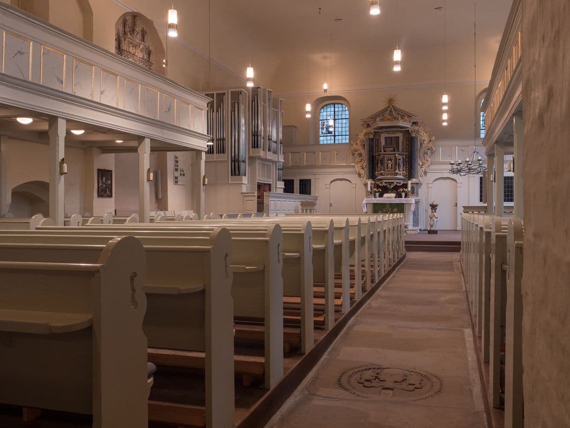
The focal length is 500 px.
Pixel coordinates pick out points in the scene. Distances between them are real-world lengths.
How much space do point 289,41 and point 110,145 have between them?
10.00 meters

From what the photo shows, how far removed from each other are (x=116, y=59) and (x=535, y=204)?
888 centimetres

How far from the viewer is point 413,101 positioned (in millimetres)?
20662

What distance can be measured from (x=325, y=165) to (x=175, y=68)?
8460 millimetres

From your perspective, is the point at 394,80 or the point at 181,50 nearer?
the point at 181,50

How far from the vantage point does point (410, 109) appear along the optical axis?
20694 mm

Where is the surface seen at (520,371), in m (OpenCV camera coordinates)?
(0.99, 0.66, 2.12)

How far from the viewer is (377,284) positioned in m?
7.18

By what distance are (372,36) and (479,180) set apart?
692 centimetres

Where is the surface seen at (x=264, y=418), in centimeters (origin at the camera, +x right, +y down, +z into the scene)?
(-11, 114, 283)

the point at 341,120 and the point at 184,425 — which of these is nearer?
the point at 184,425

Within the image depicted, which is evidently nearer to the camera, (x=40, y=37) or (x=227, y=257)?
(x=227, y=257)

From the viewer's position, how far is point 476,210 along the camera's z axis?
17.0 m

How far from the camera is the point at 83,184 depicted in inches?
470

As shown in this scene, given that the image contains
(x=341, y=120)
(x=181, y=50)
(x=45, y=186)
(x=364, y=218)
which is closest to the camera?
(x=364, y=218)

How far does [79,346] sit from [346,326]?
3614mm

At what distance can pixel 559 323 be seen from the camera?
0.58 meters

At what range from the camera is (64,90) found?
7.39 m

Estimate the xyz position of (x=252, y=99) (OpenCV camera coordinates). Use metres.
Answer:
(-1.10, -3.85, 16.99)

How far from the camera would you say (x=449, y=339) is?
15.1 ft

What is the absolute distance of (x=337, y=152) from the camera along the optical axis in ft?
69.8

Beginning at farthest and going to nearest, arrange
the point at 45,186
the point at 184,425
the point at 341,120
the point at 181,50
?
the point at 341,120, the point at 181,50, the point at 45,186, the point at 184,425

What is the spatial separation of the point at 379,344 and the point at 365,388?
107 cm
